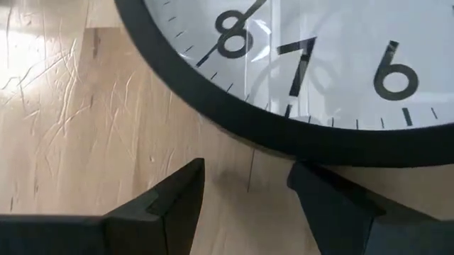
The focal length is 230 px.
Q: need to line up on the clock, how much each way
Use centimeters. Reply in plain English.
A: About 2.5 cm right and 3.4 cm up.
Q: Tell me the distance from the camera to the clock. Use centimeters. Reply in plain English.
A: About 11.7 cm.
